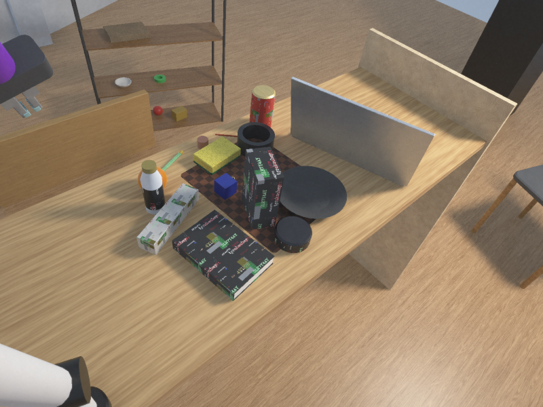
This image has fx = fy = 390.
Query: From the camera, how far is the laptop at pixel (357, 133)? No need to be exact.
Result: Approximately 0.98 meters.
Query: Distance of the can at pixel (262, 104) from the lens? No need to be exact.
Result: Depth: 1.07 meters.
Query: How much extra depth does the spot at pixel (299, 255) have over the spot at pixel (66, 380)? No need to be exact.
Result: 0.41 meters.
Query: The box at pixel (167, 219) is how far from the spot at pixel (29, 98)? No need to be exact.
Result: Just about 0.34 meters.
Query: how far the plate at pixel (312, 192) from the laptop at pixel (357, 133)
No need to be exact.
Result: Roughly 0.19 meters in a straight line.
